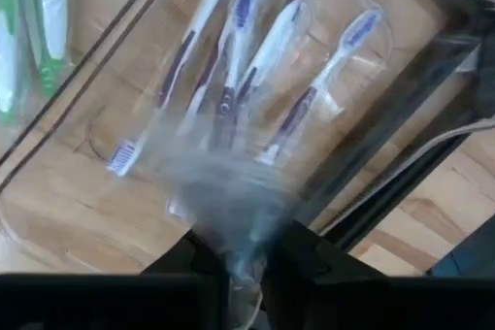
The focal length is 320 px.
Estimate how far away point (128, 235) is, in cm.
29.5
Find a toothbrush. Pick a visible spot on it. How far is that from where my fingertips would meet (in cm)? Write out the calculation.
Where the fingertips would meet: pixel (243, 210), depth ≈ 10.9 cm
Toothbrush: pixel (355, 34), depth ≈ 22.2 cm
Forward = object depth - fingertip depth = 22.2 - 10.9 = 11.3 cm
Right of the fingertips ≈ 9.1 cm
Down from the fingertips ≈ -10.5 cm
Straight-line distance = sqrt(forward^2 + right^2 + down^2) = sqrt(11.3^2 + 9.1^2 + (-10.5)^2) = 17.9 cm
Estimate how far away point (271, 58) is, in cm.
21.3
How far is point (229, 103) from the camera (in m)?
0.220
